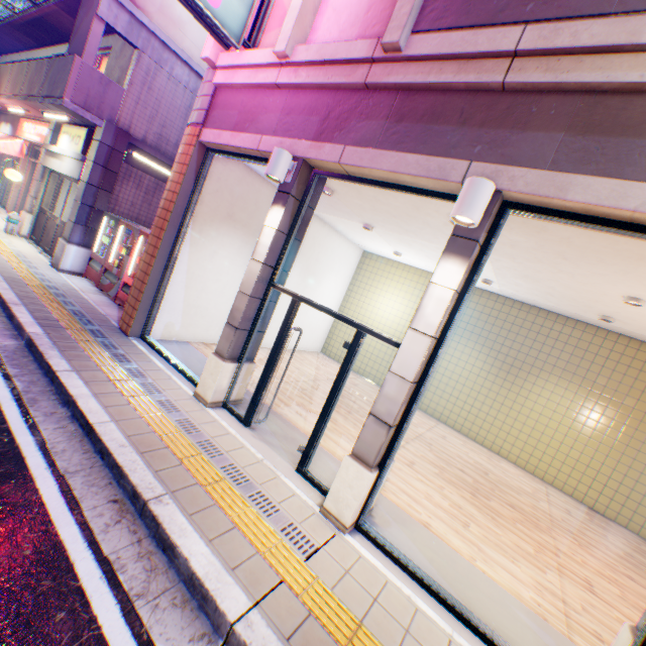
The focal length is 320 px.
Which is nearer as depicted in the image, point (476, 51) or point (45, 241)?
point (476, 51)

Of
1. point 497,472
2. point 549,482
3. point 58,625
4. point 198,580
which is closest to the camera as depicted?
point 58,625

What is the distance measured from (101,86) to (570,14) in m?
10.4

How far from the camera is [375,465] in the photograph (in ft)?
12.8

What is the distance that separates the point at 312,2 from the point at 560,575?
9.44m

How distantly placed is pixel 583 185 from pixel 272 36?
5.53 m

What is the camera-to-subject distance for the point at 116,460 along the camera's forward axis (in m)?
3.53

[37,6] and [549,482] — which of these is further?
[37,6]

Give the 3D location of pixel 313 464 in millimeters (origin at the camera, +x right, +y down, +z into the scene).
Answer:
(-149, 2197, 5004)

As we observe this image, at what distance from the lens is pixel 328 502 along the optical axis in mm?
3994

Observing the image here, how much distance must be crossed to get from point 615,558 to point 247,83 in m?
11.0

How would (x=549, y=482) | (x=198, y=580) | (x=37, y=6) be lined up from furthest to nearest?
(x=37, y=6), (x=549, y=482), (x=198, y=580)

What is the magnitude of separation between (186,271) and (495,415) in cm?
939

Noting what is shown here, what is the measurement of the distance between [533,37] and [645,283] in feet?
11.9

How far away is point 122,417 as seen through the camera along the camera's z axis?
4.23 metres

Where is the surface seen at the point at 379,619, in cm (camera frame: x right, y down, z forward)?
(51, 272, 297)

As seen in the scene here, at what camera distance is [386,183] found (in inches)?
175

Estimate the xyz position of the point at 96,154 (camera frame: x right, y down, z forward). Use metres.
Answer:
(-6.25, -4.64, 8.91)

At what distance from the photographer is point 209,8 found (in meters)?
4.85

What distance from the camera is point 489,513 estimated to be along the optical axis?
5.83 m

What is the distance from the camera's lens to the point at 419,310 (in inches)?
147

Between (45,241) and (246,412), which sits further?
(45,241)

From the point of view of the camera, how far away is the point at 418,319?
3719 millimetres
